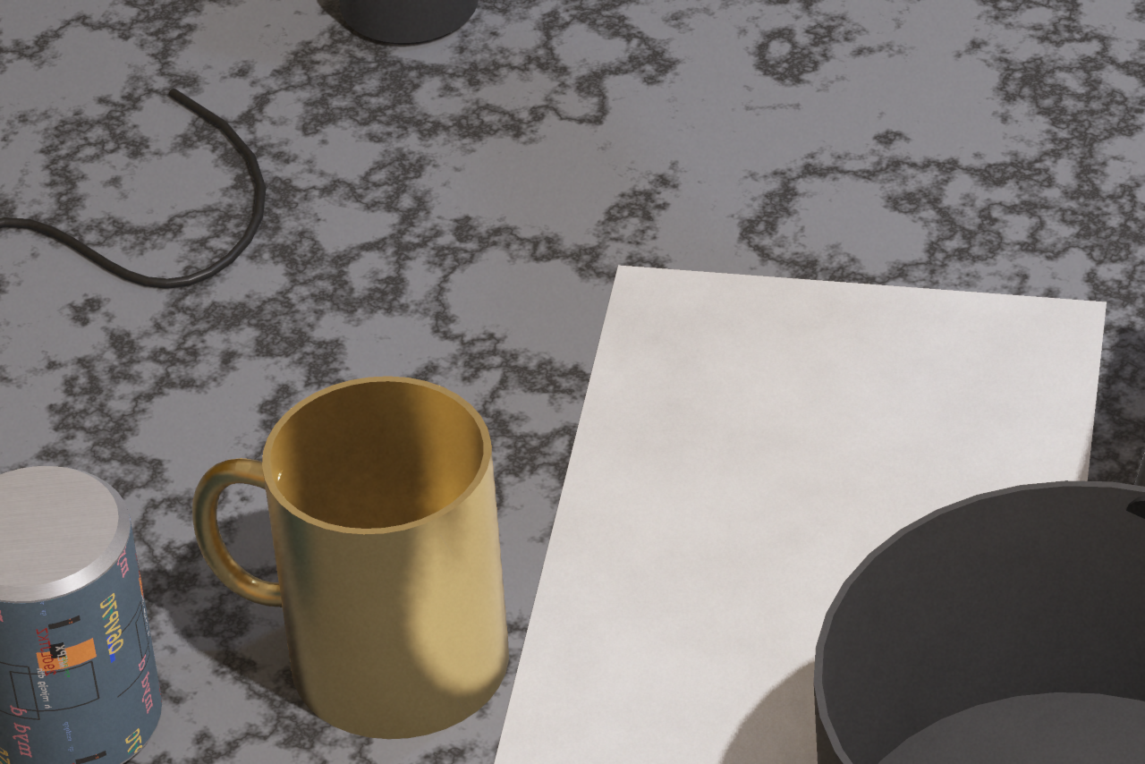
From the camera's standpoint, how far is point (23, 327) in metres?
1.74

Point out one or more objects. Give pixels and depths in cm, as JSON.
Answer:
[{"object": "mug", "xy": [377, 592], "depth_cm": 148.4}]

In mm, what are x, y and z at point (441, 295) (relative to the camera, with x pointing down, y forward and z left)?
(-39, 1738, 59)

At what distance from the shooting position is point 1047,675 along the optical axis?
152.8cm

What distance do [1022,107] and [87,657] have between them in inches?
22.43

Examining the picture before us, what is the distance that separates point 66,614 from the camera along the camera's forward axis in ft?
4.81

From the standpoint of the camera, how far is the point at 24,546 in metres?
1.47

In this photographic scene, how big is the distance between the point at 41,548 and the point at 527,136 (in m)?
0.43

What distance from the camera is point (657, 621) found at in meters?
1.58

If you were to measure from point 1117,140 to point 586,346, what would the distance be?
0.919ft

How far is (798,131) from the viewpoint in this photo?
181.3 cm

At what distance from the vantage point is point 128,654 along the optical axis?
1503 mm

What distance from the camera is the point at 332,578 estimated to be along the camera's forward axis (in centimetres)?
148.4

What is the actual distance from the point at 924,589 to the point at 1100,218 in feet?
1.11

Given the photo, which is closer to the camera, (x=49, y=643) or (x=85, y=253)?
(x=49, y=643)

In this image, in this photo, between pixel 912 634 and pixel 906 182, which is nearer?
pixel 912 634

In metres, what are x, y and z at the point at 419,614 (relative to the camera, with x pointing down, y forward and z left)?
(0.090, 1.495, 0.059)
